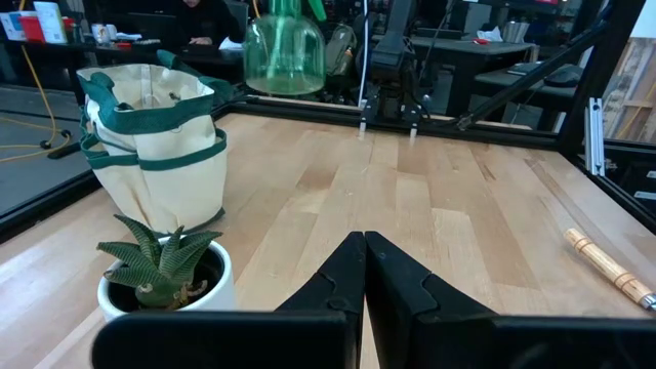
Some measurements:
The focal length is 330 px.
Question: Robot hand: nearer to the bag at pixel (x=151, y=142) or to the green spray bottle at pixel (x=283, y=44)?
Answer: bag

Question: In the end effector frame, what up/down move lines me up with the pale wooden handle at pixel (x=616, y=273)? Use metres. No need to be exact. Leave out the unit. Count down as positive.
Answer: 0.14

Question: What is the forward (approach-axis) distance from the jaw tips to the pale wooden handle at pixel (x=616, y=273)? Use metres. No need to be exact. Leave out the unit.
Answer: 0.19

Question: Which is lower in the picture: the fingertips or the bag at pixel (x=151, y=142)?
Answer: the fingertips

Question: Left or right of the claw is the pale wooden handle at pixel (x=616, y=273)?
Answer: right

